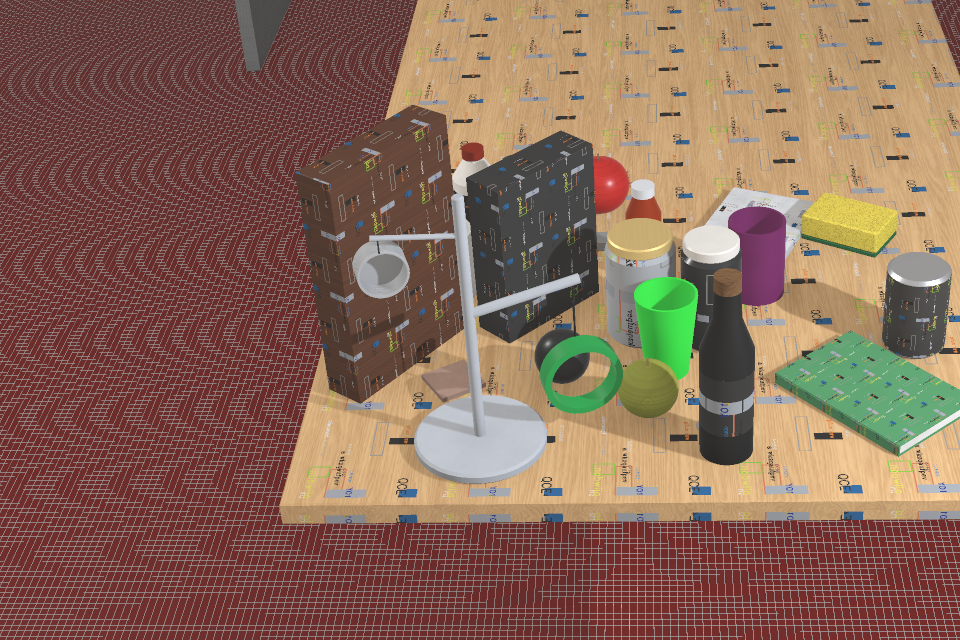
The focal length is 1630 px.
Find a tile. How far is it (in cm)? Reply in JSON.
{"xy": [450, 381], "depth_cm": 196.9}
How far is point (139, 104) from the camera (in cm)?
465.0
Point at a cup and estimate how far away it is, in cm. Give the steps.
Pixel: (667, 321)
Edge pixels: (658, 359), (668, 277)
Size in the image = sqrt((668 - 658)**2 + (359 - 277)**2) = 83 px
Real size ~ 10.0 cm
Depth = focal length * real size / size in the image = 1630 * 10.0 / 83 = 196.4 cm
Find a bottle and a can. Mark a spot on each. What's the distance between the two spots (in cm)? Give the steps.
Bottle: pixel (726, 376), depth ~ 174.0 cm
Can: pixel (916, 305), depth ~ 189.9 cm
Difference across the image ~ 25.8 cm
Depth difference = 189.9 - 174.0 = 15.9 cm
Distance = sqrt(difference across the image**2 + depth difference**2) = sqrt(25.8**2 + 15.9**2) = 30.3 cm
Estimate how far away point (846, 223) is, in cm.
214.3
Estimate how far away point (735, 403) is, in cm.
176.0
